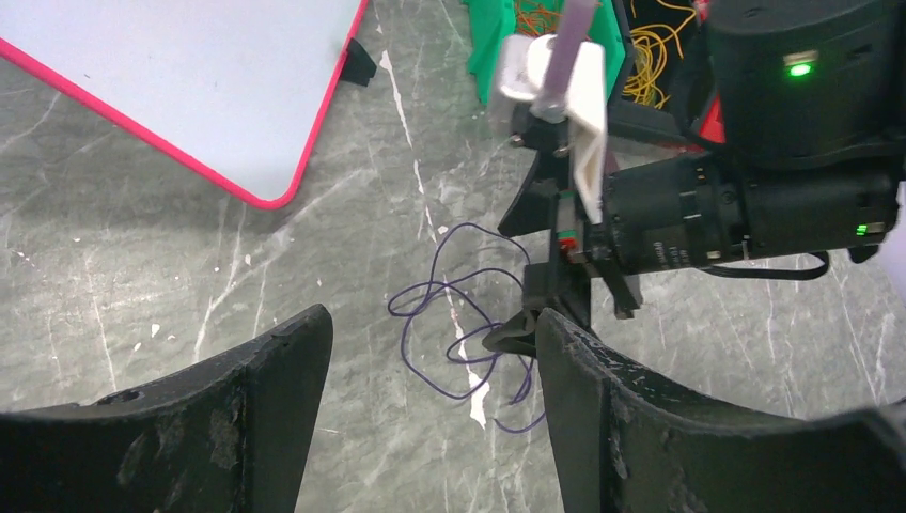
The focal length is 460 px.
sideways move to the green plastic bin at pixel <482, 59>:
3.0 centimeters to the right
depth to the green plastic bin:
40.6 centimeters
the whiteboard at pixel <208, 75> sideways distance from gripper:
13.8 centimeters to the left
